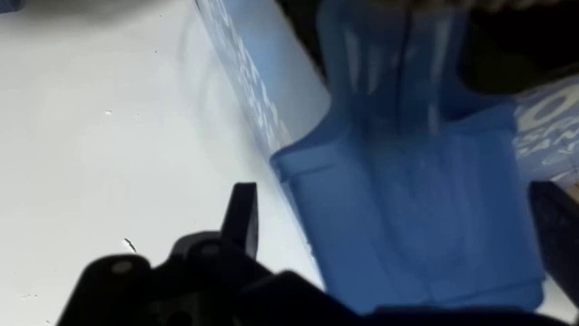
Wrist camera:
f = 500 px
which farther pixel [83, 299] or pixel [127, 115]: pixel [127, 115]
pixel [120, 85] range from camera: 409 mm
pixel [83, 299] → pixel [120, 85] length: 336 mm
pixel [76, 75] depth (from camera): 413 mm
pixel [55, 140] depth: 389 mm
